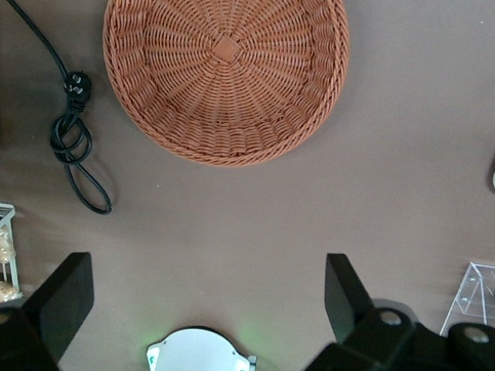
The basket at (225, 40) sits 377 mm from the gripper's fingertips.
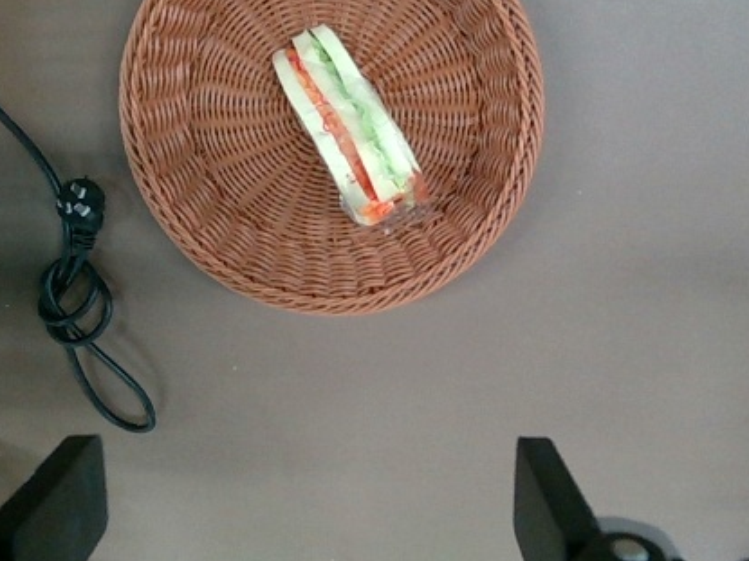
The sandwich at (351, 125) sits 302 mm from the gripper's fingertips.
